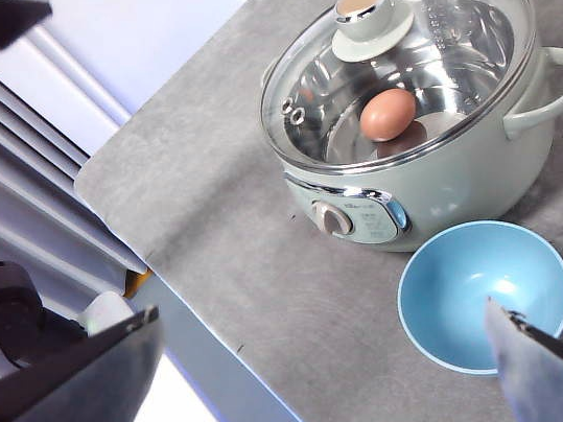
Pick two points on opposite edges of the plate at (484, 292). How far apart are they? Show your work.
True size ≈ 12.1 cm
Edges: (408, 338), (556, 251)
Size in pixels = √((556 − 408)² + (338 − 251)²) = 172 px
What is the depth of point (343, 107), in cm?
49.5
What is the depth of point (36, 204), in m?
1.442
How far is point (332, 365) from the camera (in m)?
0.418
